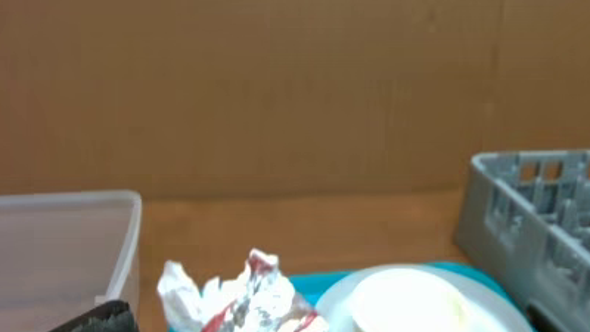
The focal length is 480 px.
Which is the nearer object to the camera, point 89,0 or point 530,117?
point 89,0

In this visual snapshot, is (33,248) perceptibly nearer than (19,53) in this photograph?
Yes

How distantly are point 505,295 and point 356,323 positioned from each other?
0.693 ft

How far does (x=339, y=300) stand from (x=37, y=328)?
257 millimetres

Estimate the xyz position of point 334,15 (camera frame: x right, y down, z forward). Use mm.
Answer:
(49, -184, 584)

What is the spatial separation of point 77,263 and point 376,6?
1.399ft

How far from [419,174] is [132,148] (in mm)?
387

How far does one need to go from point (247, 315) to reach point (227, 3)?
0.370 metres

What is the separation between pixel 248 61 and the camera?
1.975ft

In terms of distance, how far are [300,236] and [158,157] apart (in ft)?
0.708

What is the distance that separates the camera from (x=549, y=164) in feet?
1.855

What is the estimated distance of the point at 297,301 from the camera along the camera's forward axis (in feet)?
1.250

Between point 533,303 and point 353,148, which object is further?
point 353,148

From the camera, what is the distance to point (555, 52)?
621 millimetres

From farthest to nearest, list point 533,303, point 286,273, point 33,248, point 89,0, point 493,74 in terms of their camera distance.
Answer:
point 493,74, point 89,0, point 286,273, point 33,248, point 533,303

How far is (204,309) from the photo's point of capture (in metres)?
0.371

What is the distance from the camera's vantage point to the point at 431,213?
2.050 ft

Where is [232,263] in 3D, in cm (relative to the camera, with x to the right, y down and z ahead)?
(-6.4, 10.3, 52.7)

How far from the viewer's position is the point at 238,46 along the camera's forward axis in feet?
1.949

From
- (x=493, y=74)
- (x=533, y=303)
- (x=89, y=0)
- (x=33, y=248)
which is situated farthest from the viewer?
(x=493, y=74)

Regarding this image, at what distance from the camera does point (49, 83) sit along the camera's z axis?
60.5 cm

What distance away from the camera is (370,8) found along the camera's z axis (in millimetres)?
583

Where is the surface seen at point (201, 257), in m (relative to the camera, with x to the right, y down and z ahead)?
(-0.098, 0.098, 0.536)
